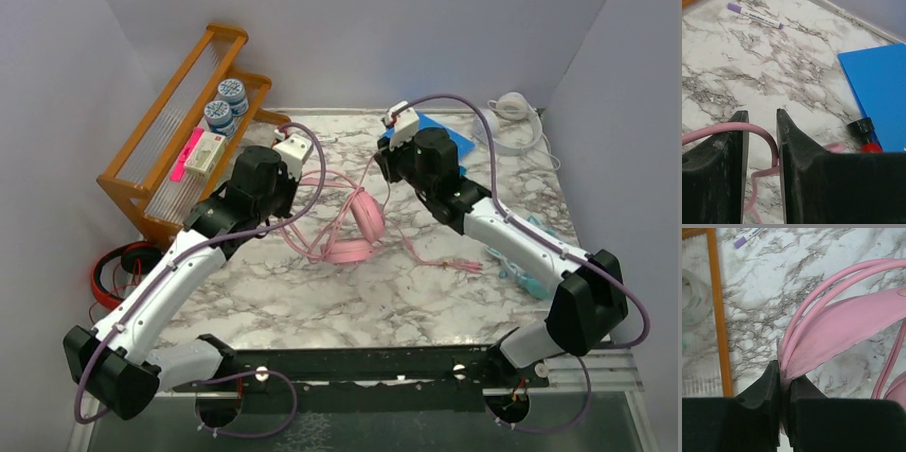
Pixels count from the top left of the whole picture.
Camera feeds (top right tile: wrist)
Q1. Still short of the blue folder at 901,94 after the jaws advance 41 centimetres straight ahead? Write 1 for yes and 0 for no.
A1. 0

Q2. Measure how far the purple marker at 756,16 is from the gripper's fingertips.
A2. 364 millimetres.

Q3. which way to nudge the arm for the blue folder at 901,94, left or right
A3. Right.

